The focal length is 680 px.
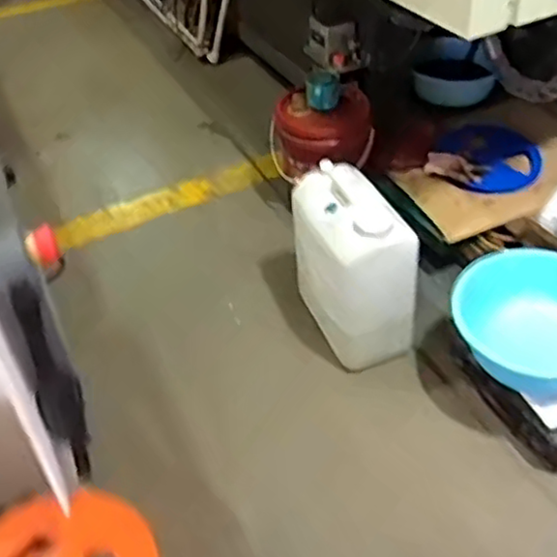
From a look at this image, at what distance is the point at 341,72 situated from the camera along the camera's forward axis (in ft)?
6.56

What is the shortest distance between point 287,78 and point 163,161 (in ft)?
1.88

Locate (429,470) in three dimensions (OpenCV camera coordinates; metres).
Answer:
(0.325, 0.402, 1.547)

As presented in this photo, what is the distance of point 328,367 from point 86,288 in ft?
2.32

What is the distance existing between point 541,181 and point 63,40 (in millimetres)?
1772

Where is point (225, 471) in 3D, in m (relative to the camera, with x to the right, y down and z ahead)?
(-0.116, 0.412, 1.577)

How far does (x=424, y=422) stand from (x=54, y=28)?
1.92 metres

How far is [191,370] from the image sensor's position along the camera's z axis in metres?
1.75

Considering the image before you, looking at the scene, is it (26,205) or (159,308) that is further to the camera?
(26,205)

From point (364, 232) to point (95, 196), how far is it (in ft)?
3.76

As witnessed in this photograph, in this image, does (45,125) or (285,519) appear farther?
(45,125)

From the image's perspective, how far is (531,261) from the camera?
1512mm

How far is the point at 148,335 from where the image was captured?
1.84 metres

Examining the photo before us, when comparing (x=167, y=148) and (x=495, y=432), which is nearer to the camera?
(x=495, y=432)

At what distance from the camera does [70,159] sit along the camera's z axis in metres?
2.29

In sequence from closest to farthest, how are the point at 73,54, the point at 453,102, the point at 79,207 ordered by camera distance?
the point at 453,102 → the point at 79,207 → the point at 73,54

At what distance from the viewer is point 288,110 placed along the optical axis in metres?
1.87

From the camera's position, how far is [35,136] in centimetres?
246.8

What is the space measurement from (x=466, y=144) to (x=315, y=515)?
3.868ft

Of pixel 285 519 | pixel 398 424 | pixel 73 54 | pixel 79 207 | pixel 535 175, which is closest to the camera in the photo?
pixel 285 519

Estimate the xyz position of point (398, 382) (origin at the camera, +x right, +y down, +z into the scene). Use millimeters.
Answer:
(287, 239, 1684)

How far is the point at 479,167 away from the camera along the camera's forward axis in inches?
72.85

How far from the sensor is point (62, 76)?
8.157 feet
